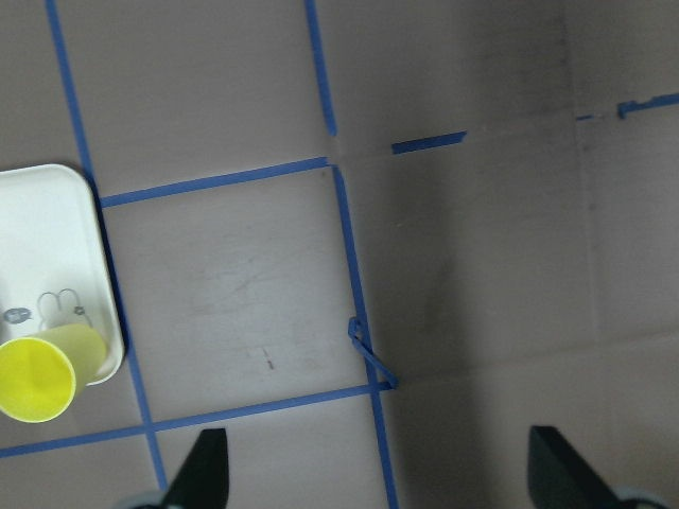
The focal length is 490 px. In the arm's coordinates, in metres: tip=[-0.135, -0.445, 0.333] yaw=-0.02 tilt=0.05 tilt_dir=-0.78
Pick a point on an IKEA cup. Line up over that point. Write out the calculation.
IKEA cup: pixel (48, 366)
Spot straight below the gripper: (341, 266)
Error right in the picture ≈ -0.281 m
Error up in the picture ≈ -0.087 m
Picture right, in the arm's axes = (cos(yaw), sin(yaw)) = (cos(-0.02), sin(-0.02)) = (1.000, -0.020)
Picture up, in the arm's axes = (-sin(yaw), cos(yaw)) = (0.020, 1.000)
Move = error right × picture right + error up × picture up = -0.281 × (1.000, -0.020) + (-0.087) × (0.020, 1.000) = (-0.283, -0.081) m
Goal = tip + move = (-0.135, -0.445) + (-0.283, -0.081) = (-0.418, -0.526) m
Distance to move = √((-0.283)² + (-0.081)²) = 0.294 m
Lined up before moving (within 0.02 m)? 0.294 ≥ 0.02, so no
